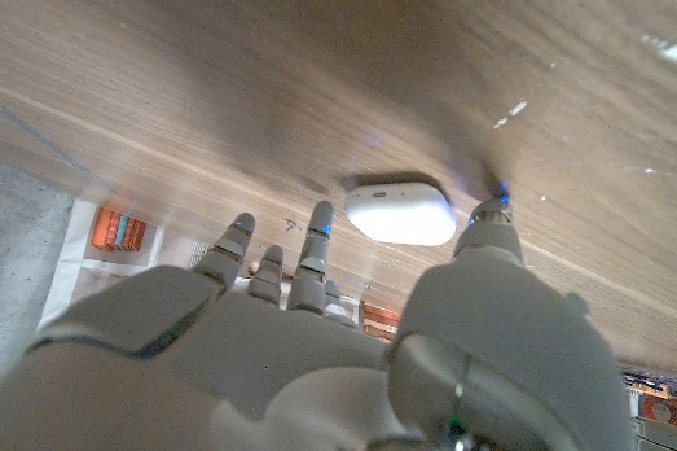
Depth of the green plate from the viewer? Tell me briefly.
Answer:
I don't see a green plate.
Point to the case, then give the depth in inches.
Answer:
(x=401, y=213), 5.9 inches
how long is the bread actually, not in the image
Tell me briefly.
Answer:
I can't tell, because I don't see any bread.
